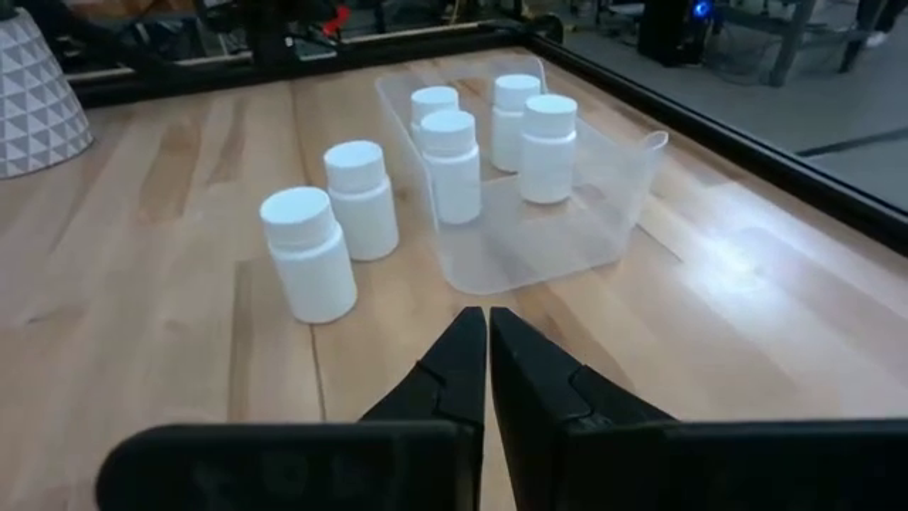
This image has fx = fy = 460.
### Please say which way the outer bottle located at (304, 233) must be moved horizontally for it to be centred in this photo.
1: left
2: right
2: right

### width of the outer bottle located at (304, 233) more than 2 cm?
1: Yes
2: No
1: Yes

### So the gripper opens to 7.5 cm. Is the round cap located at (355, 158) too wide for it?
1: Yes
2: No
2: No

